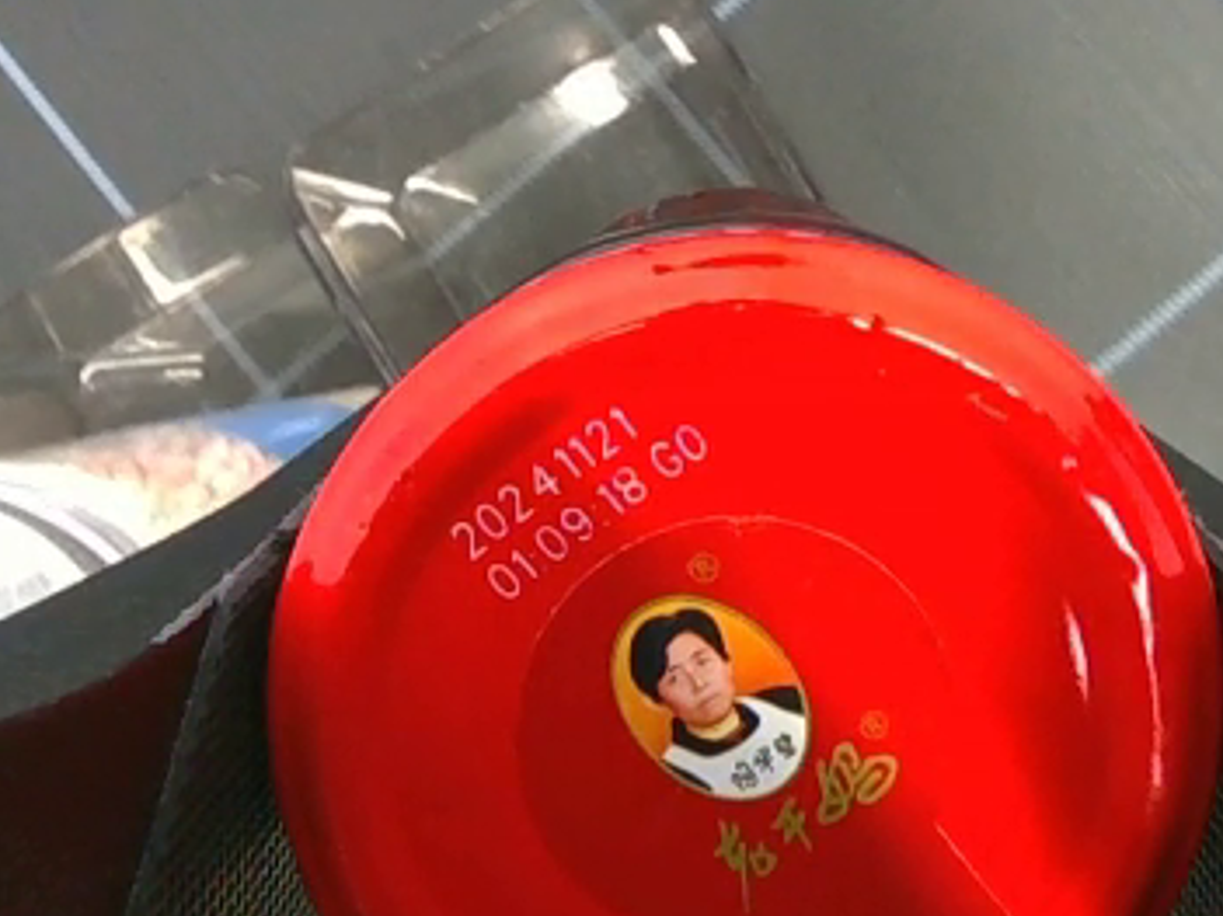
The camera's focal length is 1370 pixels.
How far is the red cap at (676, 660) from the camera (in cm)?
9.0
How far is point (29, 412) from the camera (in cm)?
28.6
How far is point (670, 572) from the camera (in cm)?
8.7
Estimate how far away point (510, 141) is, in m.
0.286
